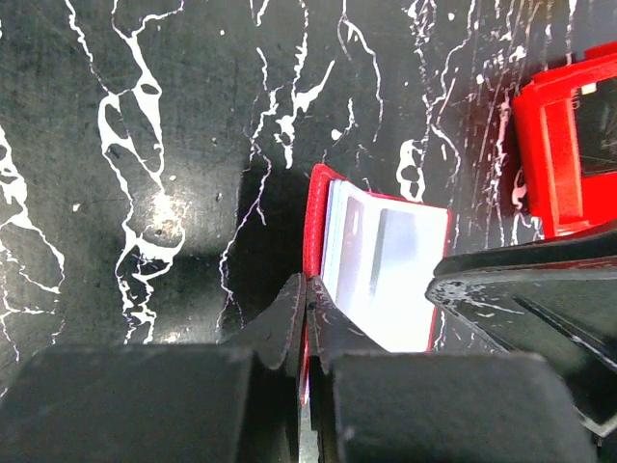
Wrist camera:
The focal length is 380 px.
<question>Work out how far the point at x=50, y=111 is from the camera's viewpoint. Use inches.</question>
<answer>6 in</answer>
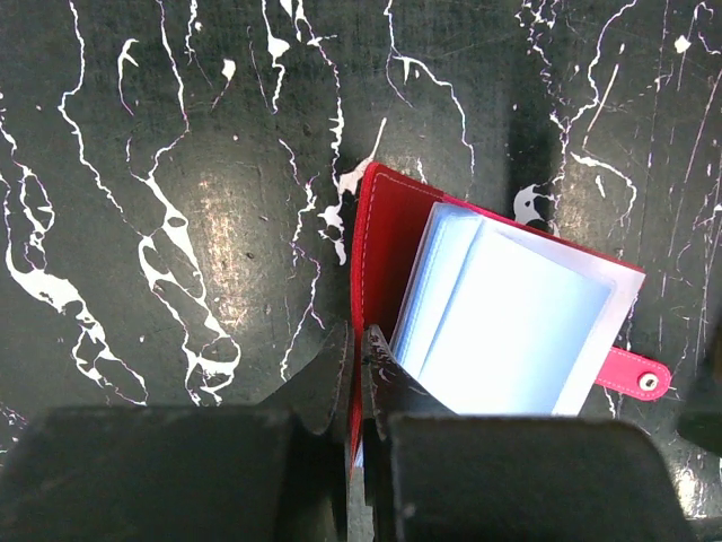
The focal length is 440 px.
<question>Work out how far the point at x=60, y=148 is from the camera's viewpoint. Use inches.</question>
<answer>7 in</answer>
